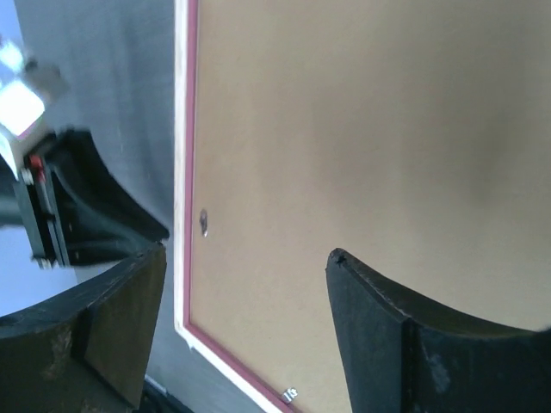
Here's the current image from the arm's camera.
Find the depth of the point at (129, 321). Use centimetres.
10.5
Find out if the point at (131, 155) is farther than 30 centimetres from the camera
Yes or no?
yes
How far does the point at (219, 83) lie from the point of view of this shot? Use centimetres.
27.8
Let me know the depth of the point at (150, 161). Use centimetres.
36.7
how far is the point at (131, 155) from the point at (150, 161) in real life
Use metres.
0.036
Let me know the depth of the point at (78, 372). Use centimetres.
7.4
